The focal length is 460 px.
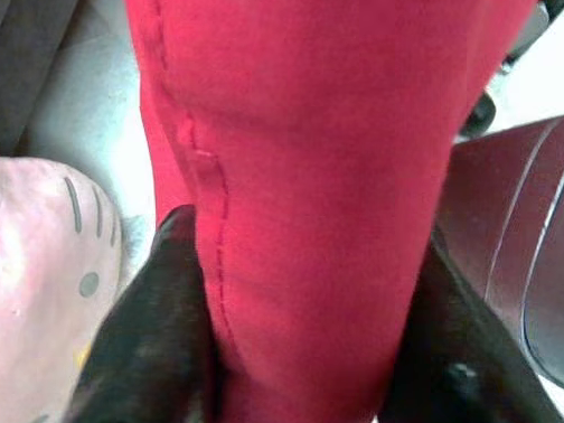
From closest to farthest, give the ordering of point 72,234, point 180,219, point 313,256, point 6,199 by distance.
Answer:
point 313,256
point 180,219
point 6,199
point 72,234

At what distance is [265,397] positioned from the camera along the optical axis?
0.205 feet

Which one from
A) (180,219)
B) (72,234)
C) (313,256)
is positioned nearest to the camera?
(313,256)

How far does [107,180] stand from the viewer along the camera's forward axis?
27.08 inches

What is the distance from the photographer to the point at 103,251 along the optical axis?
55.8 centimetres

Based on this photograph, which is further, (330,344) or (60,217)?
(60,217)

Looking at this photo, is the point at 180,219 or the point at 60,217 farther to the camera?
the point at 60,217

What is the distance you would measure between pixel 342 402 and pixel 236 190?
33mm

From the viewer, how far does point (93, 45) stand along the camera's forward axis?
69.1 cm

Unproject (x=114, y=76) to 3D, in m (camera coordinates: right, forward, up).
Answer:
(-0.265, 0.690, 0.214)

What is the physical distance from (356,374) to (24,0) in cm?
54.9

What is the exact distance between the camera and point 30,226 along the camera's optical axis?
1.533ft

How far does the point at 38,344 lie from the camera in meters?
0.481

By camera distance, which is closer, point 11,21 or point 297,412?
point 297,412

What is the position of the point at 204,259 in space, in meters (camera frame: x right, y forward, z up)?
(-0.010, 0.058, -0.006)

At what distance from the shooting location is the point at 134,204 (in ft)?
2.254

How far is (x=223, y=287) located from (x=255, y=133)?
20 mm

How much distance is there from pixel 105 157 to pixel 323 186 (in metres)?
0.702

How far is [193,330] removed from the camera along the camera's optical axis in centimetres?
5.7

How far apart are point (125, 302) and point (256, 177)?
25 mm

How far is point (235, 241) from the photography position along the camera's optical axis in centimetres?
5.5

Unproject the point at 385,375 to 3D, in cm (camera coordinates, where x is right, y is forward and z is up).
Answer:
(1.4, 6.3, -2.2)
